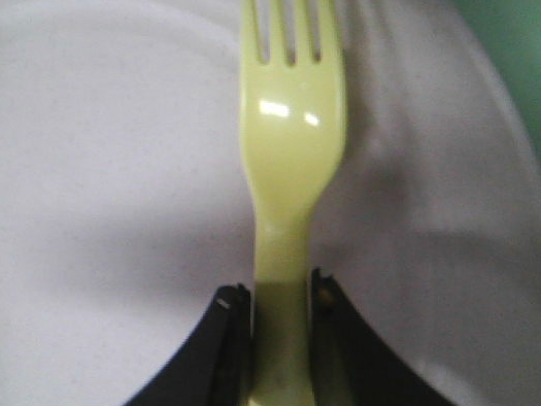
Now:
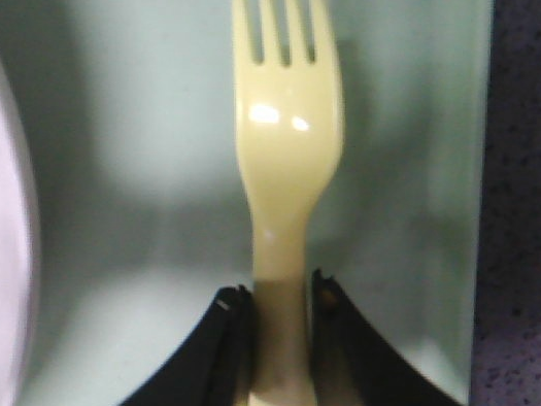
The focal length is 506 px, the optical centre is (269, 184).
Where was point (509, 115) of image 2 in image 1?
out of view
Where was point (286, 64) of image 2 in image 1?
moved
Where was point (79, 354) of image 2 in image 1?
out of view
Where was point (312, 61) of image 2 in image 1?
moved
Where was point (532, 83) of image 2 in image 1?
out of view
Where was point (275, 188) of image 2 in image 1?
moved
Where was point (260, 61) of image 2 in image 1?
moved
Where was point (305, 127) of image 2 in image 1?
moved
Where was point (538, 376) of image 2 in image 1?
out of view
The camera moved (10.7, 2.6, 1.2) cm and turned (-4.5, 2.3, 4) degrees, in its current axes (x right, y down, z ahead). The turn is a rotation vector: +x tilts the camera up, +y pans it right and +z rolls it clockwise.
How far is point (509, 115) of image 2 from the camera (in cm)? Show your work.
Same point in image 1: out of view, so can't triangulate
Depth by eye ≈ 12.6 cm
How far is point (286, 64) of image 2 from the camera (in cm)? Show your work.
Same point in image 1: it moved, so can't triangulate
Depth by eye ≈ 11.3 cm
